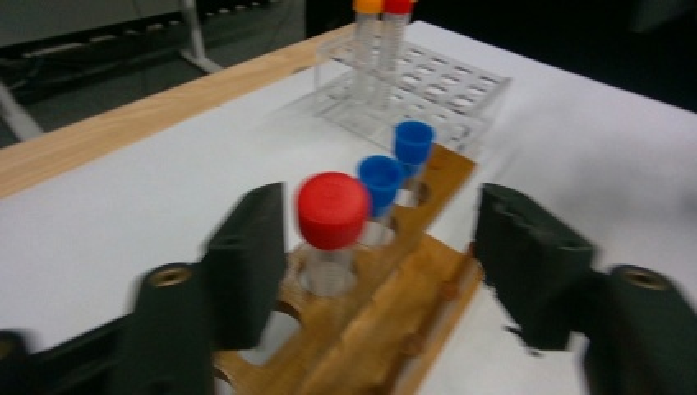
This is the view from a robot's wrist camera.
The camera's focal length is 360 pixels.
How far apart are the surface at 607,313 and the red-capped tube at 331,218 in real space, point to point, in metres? 0.06 metres
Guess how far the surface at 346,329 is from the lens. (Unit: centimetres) 13 centimetres
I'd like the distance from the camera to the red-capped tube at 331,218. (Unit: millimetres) 93 millimetres
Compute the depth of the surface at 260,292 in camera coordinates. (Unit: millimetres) 77 millimetres
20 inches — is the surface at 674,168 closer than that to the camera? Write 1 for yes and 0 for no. 1
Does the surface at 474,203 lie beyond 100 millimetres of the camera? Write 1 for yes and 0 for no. 1
